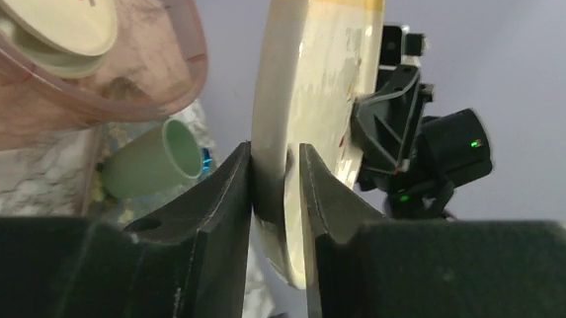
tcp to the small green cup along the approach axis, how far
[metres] 0.151 m.
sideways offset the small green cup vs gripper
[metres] Left 0.141 m.
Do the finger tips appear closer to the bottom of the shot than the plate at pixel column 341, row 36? Yes.
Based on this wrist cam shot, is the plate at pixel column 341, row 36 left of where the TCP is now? No.
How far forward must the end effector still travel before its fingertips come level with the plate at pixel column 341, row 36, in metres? 0.099 m.
